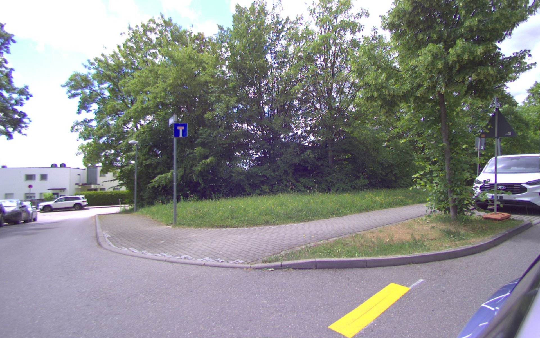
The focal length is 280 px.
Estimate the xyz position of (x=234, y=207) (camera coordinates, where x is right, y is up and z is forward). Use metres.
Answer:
(-1.01, -1.29, 8.92)

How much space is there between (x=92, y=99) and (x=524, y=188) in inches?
966

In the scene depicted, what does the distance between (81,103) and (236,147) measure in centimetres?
1292

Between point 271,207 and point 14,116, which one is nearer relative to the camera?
point 271,207

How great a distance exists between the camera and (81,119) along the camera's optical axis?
70.3 ft

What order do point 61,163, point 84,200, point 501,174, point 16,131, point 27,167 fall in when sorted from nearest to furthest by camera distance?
point 501,174
point 16,131
point 84,200
point 27,167
point 61,163

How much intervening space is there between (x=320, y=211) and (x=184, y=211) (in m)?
4.33

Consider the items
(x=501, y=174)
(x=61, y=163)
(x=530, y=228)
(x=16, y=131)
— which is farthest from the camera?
(x=61, y=163)

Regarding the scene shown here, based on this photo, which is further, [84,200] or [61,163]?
[61,163]

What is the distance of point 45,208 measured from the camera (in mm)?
31272

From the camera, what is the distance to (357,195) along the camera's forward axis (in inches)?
467

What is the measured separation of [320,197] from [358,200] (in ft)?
4.39

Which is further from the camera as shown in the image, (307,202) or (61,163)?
(61,163)

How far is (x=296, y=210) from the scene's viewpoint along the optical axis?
8440 millimetres

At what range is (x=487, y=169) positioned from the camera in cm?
1023

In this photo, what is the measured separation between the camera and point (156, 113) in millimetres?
17136

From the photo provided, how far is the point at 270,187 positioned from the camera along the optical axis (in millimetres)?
16908

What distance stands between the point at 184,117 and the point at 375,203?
12.7 meters

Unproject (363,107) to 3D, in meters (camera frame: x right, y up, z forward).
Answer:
(6.07, 3.51, 17.48)

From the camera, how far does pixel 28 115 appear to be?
51.9 feet

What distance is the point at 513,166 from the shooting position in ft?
34.9

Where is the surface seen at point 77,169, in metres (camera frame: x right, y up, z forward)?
(-29.28, -0.60, 43.22)

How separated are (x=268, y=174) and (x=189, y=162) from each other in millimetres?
4614
